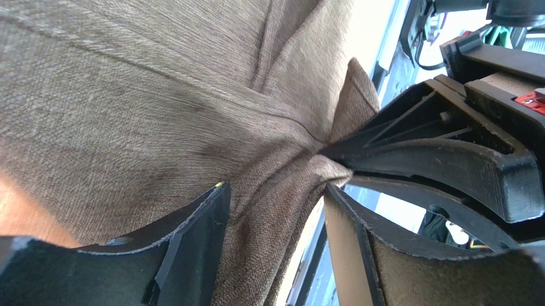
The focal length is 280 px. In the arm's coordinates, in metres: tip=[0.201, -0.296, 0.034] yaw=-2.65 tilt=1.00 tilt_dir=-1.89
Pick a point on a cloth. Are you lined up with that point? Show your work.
Cloth: at (173, 96)
Going straight down, the gripper lands at: (243, 179)
Error right in the image ≈ -0.041 m
Error up in the image ≈ 0.050 m
Image right, in the arm's axes = (cos(yaw), sin(yaw)) = (cos(-2.65), sin(-2.65)) = (-0.882, -0.472)
Image up, in the arm's axes = (-sin(yaw), cos(yaw)) = (0.472, -0.882)
Move = error right × image right + error up × image up = -0.041 × (-0.882, -0.472) + 0.050 × (0.472, -0.882) = (0.060, -0.025) m
New position = tip + move = (0.201, -0.296) + (0.060, -0.025) = (0.261, -0.321) m
Distance to move = √(0.060² + (-0.025)²) = 0.065 m
Lined up (within 0.02 m)? 0.065 ≥ 0.02, so no
